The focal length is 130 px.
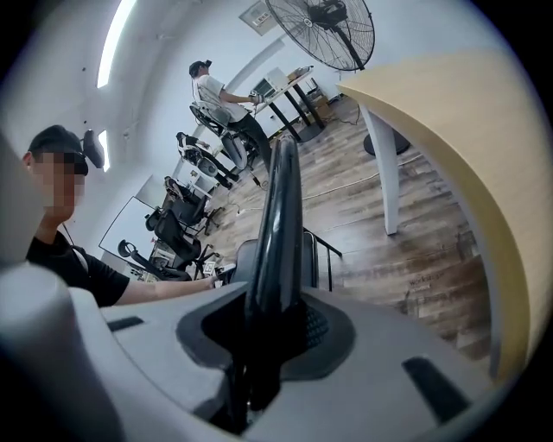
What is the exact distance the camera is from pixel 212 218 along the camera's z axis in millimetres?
2556

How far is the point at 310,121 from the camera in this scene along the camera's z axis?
1875 mm

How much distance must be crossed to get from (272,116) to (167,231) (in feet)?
9.392

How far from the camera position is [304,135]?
1.787 m

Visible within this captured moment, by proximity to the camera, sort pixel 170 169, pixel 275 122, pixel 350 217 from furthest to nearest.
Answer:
pixel 170 169 → pixel 275 122 → pixel 350 217

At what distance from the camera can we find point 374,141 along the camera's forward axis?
254mm

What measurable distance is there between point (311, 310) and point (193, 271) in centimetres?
264.6

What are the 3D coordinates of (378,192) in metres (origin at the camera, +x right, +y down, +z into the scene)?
(0.741, -0.190, 0.713)

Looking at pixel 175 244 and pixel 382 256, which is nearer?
pixel 382 256

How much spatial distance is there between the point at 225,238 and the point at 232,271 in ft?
4.533

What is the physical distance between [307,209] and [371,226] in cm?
53.6

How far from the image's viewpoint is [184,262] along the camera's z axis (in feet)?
4.864

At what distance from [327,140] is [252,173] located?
1.530 metres

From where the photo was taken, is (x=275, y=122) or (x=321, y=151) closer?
(x=321, y=151)

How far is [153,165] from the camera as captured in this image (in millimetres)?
3366

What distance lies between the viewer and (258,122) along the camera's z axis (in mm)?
2468

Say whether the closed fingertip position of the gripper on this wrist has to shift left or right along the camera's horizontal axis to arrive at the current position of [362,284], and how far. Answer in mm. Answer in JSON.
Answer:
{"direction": "right", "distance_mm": 506}

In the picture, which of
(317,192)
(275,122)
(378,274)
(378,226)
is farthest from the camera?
(275,122)

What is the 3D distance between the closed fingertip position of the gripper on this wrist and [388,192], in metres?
0.513

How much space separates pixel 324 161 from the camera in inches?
48.59

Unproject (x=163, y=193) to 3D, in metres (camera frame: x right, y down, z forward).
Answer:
(-4.028, -1.019, 4.155)

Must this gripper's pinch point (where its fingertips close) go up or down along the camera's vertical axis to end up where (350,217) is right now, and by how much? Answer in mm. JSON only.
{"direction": "up", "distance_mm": 74}

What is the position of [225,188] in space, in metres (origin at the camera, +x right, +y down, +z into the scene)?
(-1.140, -0.844, 3.323)

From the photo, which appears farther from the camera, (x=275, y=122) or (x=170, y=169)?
(x=170, y=169)

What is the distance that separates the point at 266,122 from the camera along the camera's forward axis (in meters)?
2.448

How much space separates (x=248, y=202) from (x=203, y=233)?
1.603 metres

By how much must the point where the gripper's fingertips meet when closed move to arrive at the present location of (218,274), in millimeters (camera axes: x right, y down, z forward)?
(-246, 221, 493)
